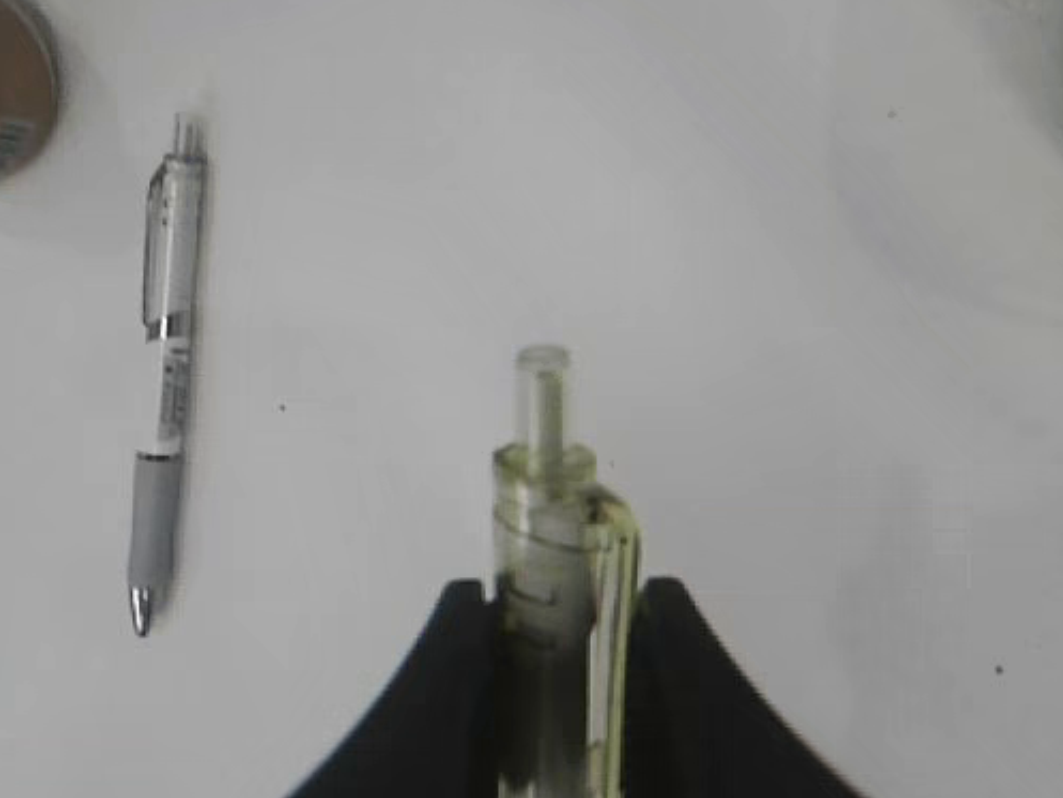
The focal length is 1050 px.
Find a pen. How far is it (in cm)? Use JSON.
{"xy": [180, 182], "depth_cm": 28.8}
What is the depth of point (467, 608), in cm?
10.8
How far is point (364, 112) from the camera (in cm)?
28.4
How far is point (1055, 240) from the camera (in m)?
0.253
